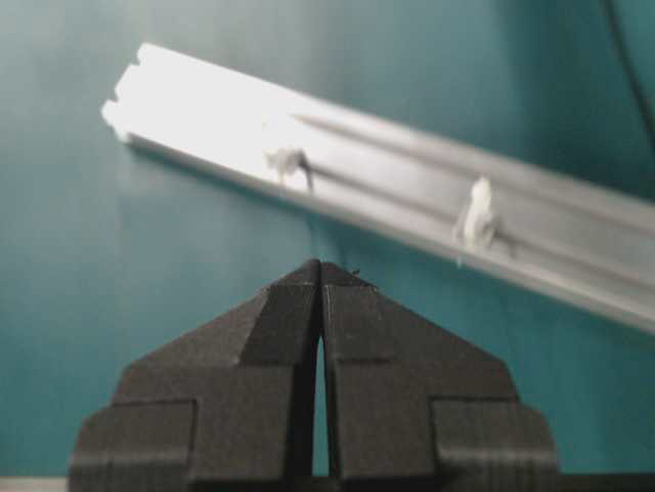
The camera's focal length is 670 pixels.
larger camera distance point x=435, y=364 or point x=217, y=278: point x=217, y=278
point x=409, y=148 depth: 40.7 centimetres
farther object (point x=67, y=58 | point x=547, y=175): point x=67, y=58
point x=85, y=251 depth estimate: 43.9 centimetres
